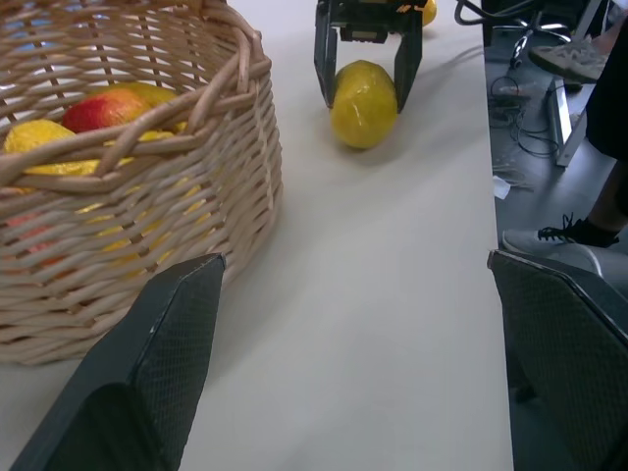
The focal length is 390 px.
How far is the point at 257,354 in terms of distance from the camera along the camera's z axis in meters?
0.177

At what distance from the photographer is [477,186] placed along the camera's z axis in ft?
0.858

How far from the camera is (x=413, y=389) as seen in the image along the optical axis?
16.7 cm

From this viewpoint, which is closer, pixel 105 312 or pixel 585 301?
pixel 585 301

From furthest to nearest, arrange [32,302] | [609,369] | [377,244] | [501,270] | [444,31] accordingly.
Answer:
[444,31] → [377,244] → [32,302] → [501,270] → [609,369]

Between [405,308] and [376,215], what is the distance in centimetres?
6.9

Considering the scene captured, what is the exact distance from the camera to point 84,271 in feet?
0.443

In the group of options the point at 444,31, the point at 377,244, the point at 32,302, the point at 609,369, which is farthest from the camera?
the point at 444,31

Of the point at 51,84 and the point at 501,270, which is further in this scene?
the point at 51,84

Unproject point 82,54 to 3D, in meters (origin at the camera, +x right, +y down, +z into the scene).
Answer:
(-0.154, -0.123, 0.256)

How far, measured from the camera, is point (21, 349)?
162 mm

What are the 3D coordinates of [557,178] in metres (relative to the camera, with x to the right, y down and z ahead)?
(0.811, -0.198, 1.273)

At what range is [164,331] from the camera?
0.213 ft

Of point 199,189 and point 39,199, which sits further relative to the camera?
point 199,189

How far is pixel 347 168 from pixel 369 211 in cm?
4.6

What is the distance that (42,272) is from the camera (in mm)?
126

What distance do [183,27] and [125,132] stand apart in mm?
161

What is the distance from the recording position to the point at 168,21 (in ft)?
0.815

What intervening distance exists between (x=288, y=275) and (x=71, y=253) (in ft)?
0.348

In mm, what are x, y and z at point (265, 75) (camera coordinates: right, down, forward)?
(-21, -71, 170)

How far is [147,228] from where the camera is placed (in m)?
0.140

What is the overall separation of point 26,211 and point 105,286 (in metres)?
0.041

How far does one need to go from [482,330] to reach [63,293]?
0.180 metres
